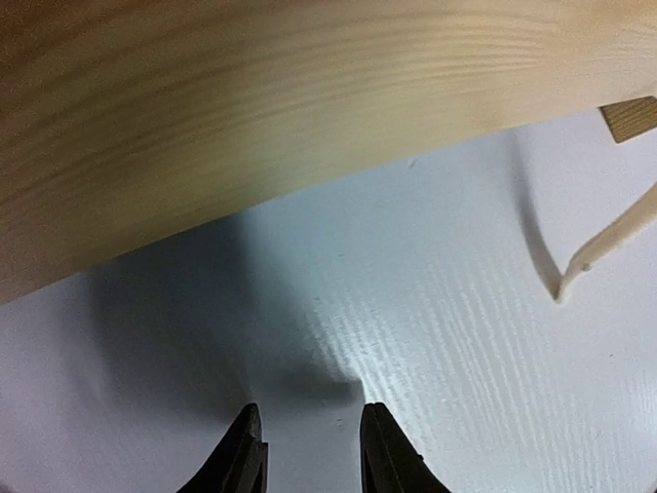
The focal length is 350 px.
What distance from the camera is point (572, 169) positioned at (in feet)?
0.40

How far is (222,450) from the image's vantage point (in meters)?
0.07

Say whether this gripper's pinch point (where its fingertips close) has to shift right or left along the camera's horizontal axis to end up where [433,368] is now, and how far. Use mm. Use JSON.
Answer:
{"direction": "right", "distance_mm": 38}

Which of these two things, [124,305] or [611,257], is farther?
[611,257]

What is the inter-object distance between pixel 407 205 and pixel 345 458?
8.6 centimetres

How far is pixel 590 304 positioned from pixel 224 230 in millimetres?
149

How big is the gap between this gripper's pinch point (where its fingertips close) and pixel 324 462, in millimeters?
21

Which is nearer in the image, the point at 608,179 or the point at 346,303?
the point at 346,303

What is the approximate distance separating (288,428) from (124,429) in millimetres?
56

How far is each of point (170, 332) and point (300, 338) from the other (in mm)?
40

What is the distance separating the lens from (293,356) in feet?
0.34

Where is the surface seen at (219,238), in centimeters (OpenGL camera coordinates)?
(-3.0, 0.1, -10.3)

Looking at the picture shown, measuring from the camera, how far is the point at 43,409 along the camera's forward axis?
0.292ft

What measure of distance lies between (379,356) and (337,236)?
40mm

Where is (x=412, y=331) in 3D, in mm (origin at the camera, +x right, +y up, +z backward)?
(30, -29, -107)

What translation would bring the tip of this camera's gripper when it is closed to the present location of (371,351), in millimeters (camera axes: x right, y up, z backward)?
(17, 18, -12)

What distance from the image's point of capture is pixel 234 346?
0.10 metres

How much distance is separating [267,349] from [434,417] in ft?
0.20

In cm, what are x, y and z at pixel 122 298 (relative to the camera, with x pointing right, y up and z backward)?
(-6.2, -1.8, -9.8)

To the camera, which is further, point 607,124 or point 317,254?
point 607,124

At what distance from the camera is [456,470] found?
10.3 centimetres

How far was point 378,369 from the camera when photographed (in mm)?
104

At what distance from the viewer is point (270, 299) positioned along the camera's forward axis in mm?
103

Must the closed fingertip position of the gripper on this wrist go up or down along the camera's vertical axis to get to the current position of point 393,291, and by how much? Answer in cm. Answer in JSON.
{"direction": "up", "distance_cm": 3.7}

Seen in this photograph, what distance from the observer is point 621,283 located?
0.12m
